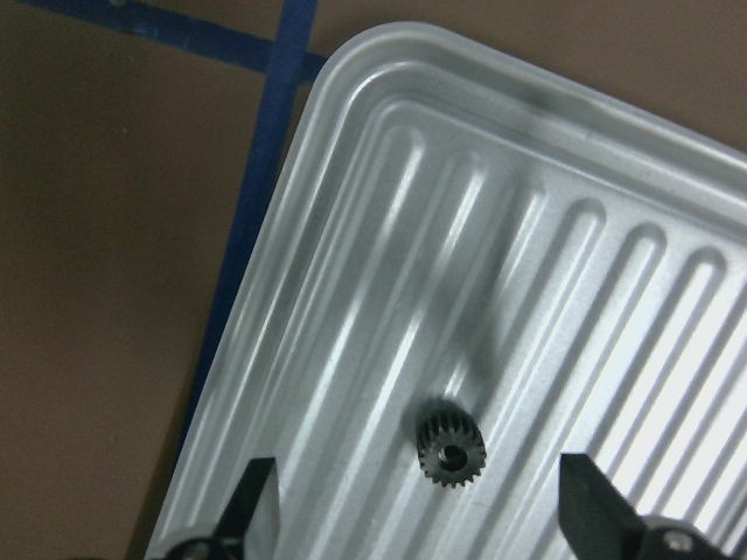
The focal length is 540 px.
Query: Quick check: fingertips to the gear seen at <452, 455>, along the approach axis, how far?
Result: about 11 mm
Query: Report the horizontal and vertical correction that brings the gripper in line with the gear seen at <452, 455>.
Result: right: 12 mm, up: 2 mm
